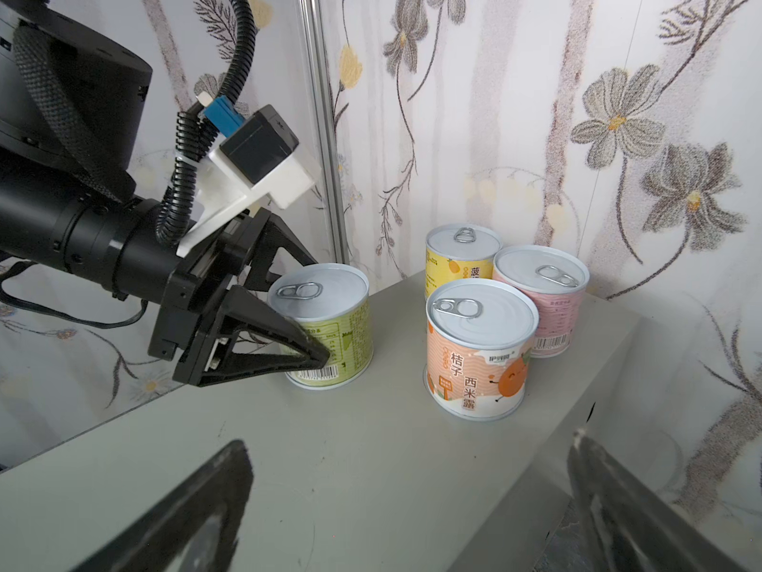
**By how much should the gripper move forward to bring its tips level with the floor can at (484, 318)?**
119 millimetres or so.

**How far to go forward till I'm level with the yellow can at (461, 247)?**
Close to 224 millimetres.

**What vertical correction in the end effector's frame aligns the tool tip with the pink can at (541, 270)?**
The gripper's vertical error to the pink can at (541, 270), expressed in its own frame, is 31 millimetres down.

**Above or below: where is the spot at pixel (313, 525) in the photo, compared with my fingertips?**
In the photo, the spot at pixel (313, 525) is below the fingertips.

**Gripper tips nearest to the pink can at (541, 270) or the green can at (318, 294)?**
Pretty sure it's the green can.

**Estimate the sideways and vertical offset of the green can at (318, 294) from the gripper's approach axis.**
To line the gripper up with the green can at (318, 294) in its own frame, it should move 65 millimetres left and 34 millimetres down.

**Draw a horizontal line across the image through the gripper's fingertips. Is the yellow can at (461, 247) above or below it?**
In the image, the yellow can at (461, 247) is above the gripper's fingertips.

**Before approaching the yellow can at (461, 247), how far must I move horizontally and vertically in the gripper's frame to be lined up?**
It's 54 millimetres right and 29 millimetres down in the gripper's frame.

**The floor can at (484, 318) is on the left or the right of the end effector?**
I'm going with right.

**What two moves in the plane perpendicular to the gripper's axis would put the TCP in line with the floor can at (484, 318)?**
The sideways and vertical offset from the gripper's axis to the floor can at (484, 318) is 53 millimetres right and 35 millimetres down.

